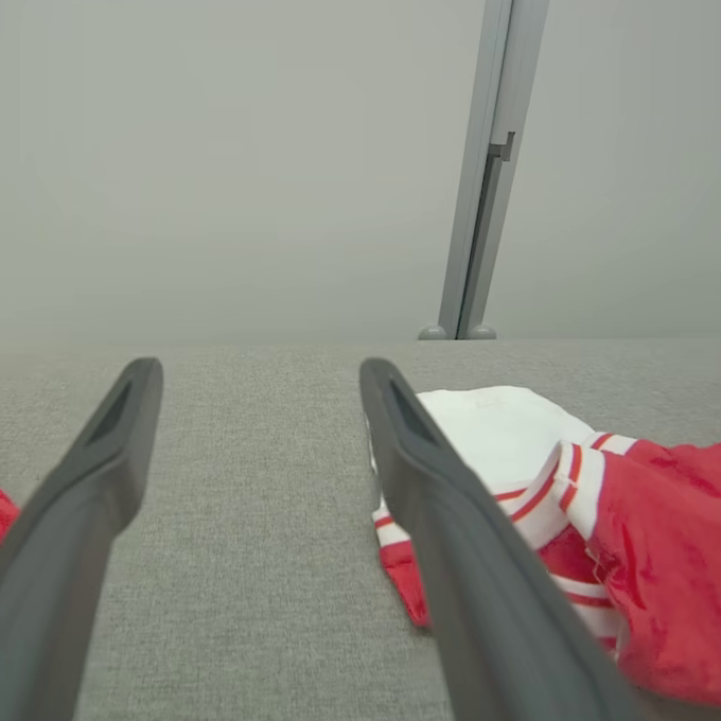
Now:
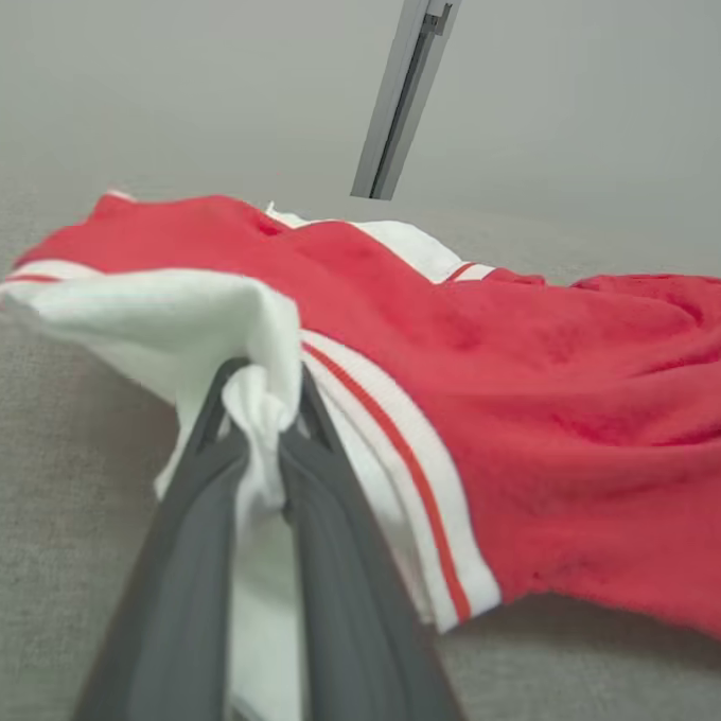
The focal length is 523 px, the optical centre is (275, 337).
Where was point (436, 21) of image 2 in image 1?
[501, 149]
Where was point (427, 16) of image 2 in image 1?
[492, 145]
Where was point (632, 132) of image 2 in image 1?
out of view
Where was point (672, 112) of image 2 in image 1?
out of view
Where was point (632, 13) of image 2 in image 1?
[705, 106]
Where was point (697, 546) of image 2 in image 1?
out of view
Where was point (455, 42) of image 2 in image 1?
[523, 166]
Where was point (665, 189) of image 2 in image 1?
out of view
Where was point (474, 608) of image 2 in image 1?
out of view
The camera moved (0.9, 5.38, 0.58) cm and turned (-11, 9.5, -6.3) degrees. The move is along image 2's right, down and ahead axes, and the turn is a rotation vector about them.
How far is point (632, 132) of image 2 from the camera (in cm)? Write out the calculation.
Same point in image 1: out of view, so can't triangulate
Estimated depth ≈ 71.5 cm
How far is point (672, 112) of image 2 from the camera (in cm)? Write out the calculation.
Same point in image 1: out of view, so can't triangulate
Estimated depth ≈ 70.0 cm
